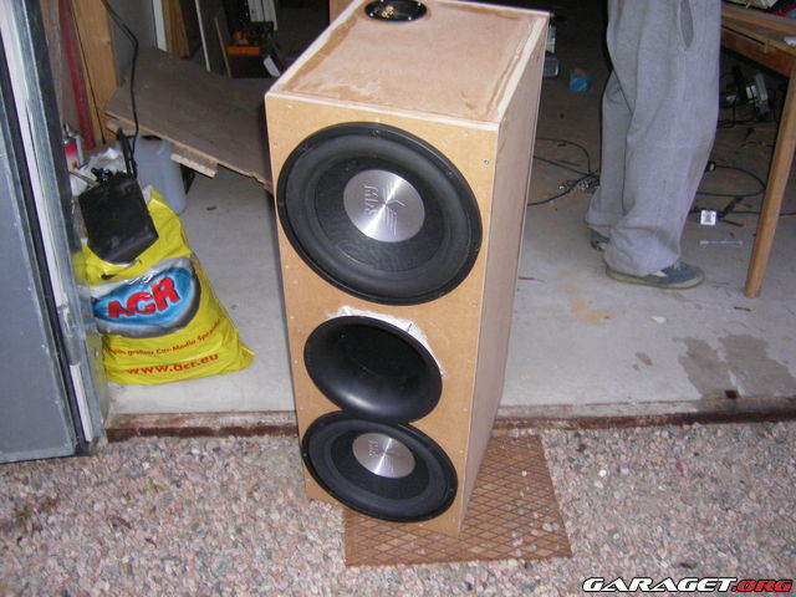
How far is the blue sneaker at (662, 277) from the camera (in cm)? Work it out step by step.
Edges: (612, 278), (703, 272)
True size parallel to the image plane ~ 28.9 cm
Size in the image = sqrt((703 - 612)**2 + (278 - 272)**2) = 91 px
Focal length ~ 810 px
Depth = focal length * true size / size in the image = 810 * 28.9 / 91 = 257.2 cm
